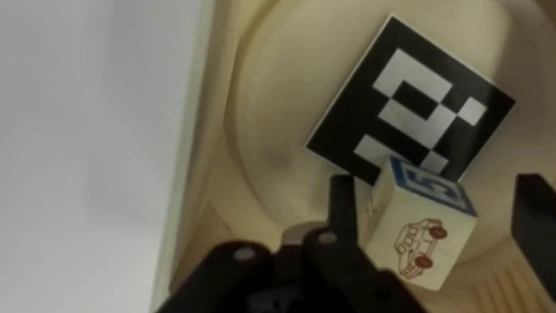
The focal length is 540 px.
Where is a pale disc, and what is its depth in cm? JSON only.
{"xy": [308, 55], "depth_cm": 17.7}
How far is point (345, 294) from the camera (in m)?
0.096
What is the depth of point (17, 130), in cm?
18.7
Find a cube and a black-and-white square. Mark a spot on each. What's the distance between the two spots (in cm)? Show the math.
Cube: at (422, 226), depth ≈ 16.5 cm
Black-and-white square: at (411, 99), depth ≈ 18.2 cm
Difference across the image ≈ 4.0 cm
Depth difference = 18.2 - 16.5 = 1.7 cm
Distance = sqrt(difference across the image^2 + depth difference^2) = sqrt(4.0^2 + 1.7^2) = 4.3 cm
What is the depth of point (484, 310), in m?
0.191
